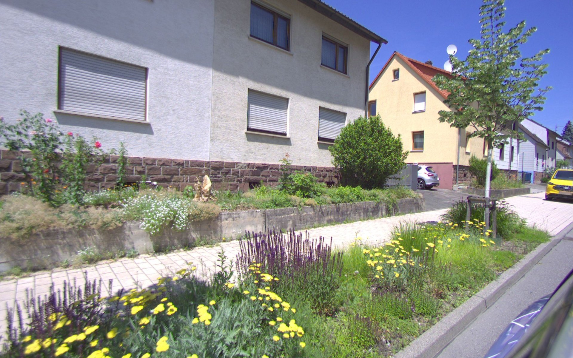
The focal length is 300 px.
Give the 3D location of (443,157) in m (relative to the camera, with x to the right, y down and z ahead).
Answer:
(11.21, -1.24, 20.68)

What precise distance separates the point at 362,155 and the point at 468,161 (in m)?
15.7

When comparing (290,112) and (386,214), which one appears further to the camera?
(290,112)

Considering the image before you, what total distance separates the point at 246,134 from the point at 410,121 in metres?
17.2

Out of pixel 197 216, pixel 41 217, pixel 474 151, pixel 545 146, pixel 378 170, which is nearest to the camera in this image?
pixel 41 217

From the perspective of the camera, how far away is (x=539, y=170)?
127ft

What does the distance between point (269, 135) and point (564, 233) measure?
337 inches

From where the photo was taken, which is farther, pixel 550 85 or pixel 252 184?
pixel 252 184

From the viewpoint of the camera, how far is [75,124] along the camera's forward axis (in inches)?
252

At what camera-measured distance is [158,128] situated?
7.55 meters

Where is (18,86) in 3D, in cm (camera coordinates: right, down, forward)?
(-515, -168, 578)

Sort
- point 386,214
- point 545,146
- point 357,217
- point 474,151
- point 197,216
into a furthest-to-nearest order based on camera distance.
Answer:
1. point 545,146
2. point 474,151
3. point 386,214
4. point 357,217
5. point 197,216

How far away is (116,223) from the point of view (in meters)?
4.40

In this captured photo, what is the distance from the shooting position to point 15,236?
3624 millimetres

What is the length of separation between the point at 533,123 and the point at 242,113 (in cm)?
5246

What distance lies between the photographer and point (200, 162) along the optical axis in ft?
27.0

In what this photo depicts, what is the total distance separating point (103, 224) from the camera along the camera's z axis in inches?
170

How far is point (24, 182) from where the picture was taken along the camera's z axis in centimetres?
584

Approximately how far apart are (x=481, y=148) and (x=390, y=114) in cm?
742

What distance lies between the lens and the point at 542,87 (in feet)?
18.0

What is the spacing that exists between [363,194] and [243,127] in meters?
4.13

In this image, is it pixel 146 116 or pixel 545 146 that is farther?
pixel 545 146

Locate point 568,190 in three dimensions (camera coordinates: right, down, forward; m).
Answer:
(16.41, 0.84, 16.98)
